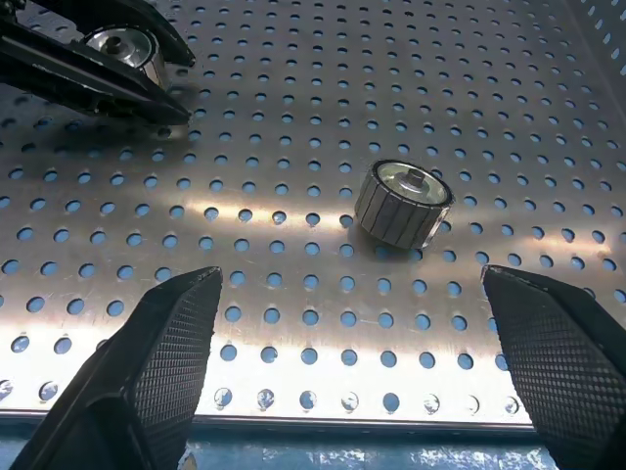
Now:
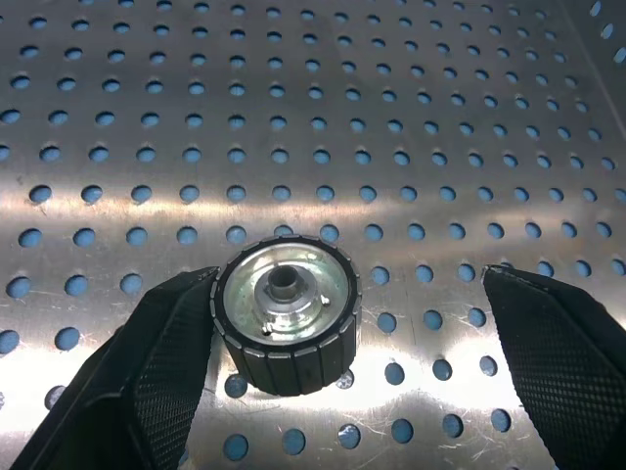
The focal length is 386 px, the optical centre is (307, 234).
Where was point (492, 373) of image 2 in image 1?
hidden
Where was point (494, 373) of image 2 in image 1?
hidden
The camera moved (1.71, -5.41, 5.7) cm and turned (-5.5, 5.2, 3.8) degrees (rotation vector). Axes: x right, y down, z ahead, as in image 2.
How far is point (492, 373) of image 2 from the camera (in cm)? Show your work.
In image 1: hidden, so can't triangulate
Estimated depth ≈ 13.0 cm
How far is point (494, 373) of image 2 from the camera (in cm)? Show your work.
In image 1: hidden, so can't triangulate
Estimated depth ≈ 13.0 cm
